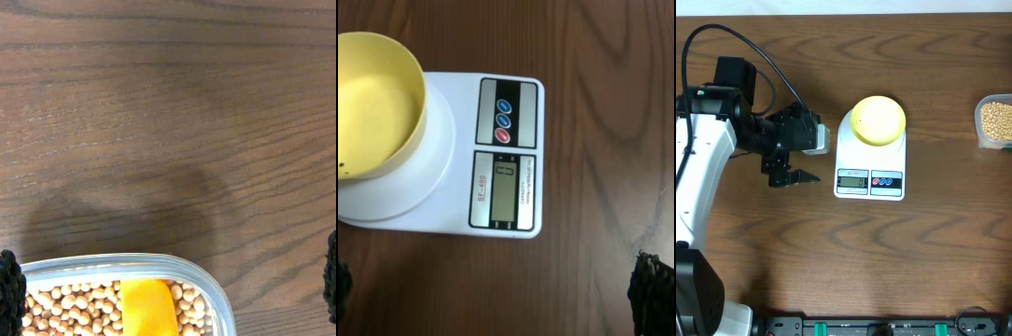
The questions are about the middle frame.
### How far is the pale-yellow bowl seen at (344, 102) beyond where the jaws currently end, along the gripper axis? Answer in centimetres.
19.3 centimetres

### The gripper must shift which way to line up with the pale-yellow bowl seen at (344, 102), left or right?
left

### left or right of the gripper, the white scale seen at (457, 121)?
left

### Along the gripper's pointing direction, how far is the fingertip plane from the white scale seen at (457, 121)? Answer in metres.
0.199 metres

